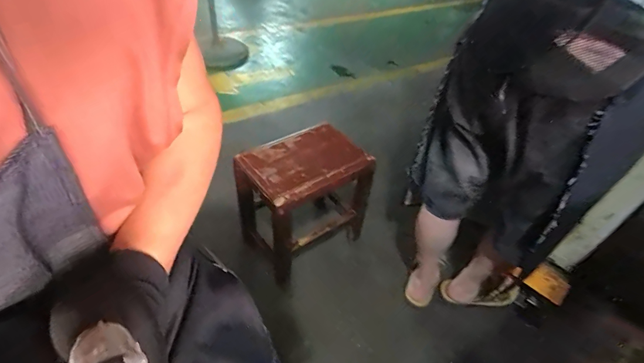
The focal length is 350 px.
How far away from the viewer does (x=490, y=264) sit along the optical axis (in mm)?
1035

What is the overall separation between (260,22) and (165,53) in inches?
106.75

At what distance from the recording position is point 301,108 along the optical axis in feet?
7.20

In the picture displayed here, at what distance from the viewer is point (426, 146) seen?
931 mm

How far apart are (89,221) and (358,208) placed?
960 mm

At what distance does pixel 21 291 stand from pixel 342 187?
100.4 centimetres

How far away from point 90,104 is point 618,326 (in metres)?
1.37

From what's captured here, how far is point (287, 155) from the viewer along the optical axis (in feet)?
3.46

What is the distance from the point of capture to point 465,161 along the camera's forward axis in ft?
2.70

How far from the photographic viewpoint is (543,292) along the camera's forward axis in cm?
114.1

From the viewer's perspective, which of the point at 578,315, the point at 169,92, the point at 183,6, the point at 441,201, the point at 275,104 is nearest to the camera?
the point at 183,6

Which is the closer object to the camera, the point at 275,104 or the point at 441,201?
the point at 441,201

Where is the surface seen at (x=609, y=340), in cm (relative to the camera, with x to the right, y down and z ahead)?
(82.5, 45.5, 101.4)

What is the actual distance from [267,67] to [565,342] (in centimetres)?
204.9

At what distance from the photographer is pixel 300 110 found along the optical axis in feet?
7.16

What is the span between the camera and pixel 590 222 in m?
1.16

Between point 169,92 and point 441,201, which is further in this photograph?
point 441,201

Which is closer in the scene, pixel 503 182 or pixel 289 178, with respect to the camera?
pixel 503 182

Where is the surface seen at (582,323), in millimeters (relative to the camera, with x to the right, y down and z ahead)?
(789, 431, 1073)

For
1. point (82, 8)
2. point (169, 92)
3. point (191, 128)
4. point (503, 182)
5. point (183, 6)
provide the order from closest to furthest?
point (82, 8)
point (183, 6)
point (169, 92)
point (191, 128)
point (503, 182)

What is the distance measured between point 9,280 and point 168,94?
0.16m

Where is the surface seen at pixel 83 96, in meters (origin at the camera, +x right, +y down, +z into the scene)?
(-0.142, -0.050, 0.210)

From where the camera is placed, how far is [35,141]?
0.18 meters
